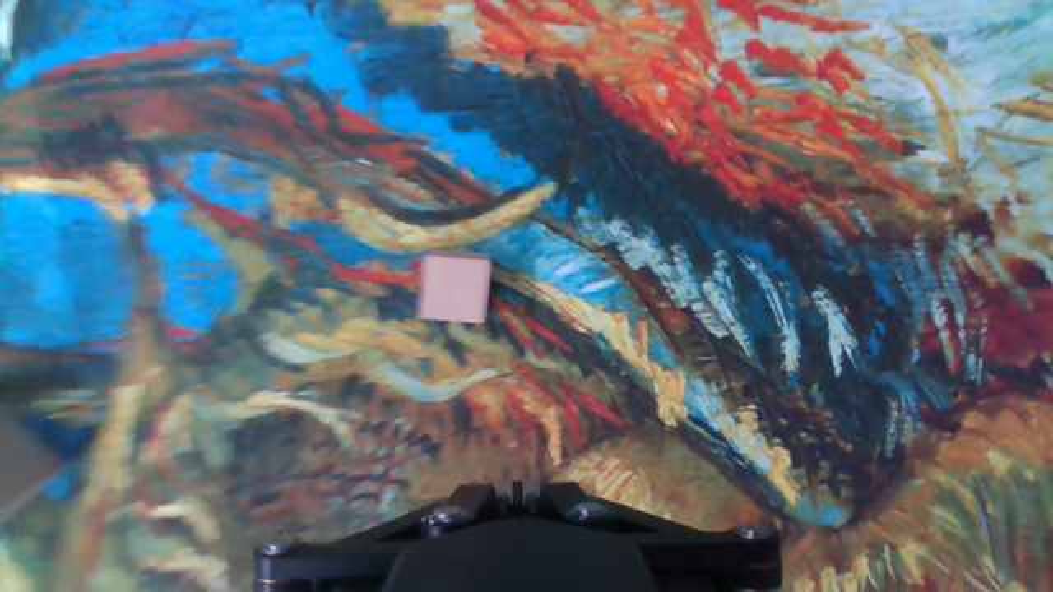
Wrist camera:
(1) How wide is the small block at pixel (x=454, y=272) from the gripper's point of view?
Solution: 3.1 centimetres
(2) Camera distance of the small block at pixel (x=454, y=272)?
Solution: 33.7 centimetres
